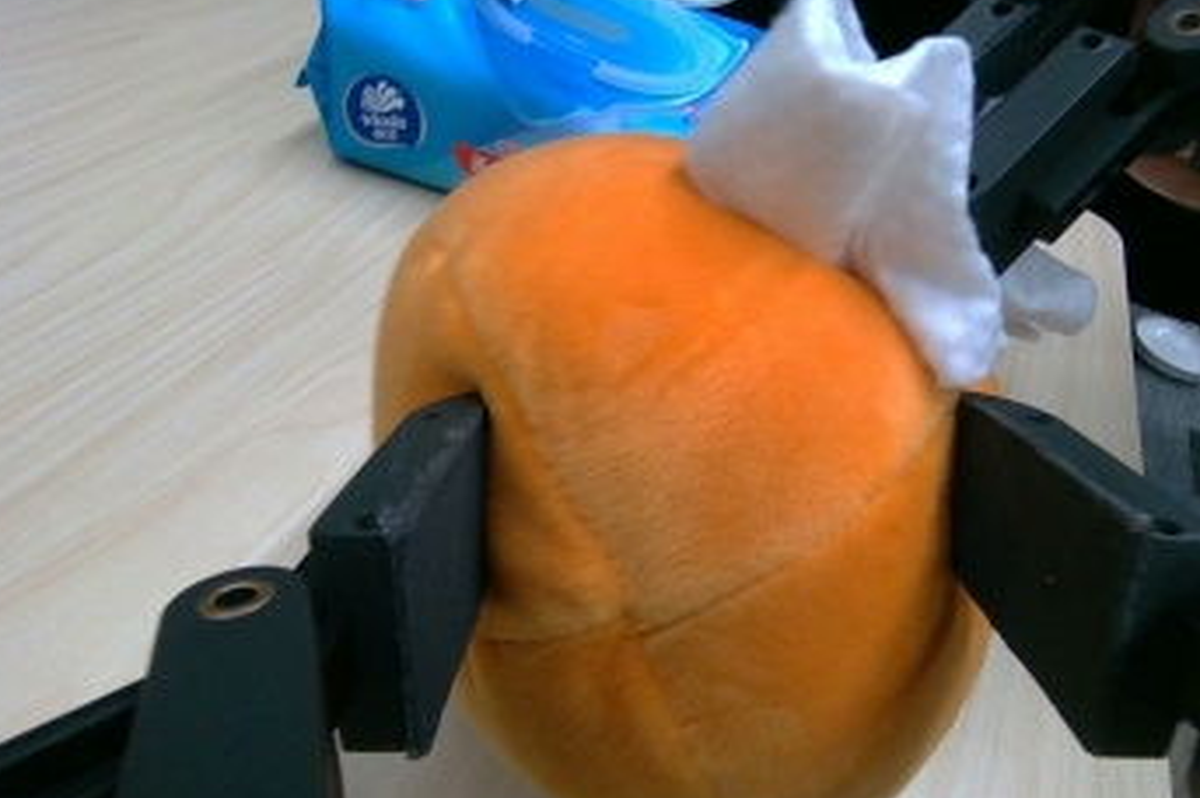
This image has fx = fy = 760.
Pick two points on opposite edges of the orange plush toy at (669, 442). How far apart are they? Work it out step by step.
Physical size: about 5.5 cm
Edges: (493, 492), (940, 366)
Apparent size = sqrt((940 - 493)^2 + (492 - 366)^2) = 464 px
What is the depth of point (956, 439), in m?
0.09
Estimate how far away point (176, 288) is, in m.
0.25
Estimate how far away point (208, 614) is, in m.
0.06
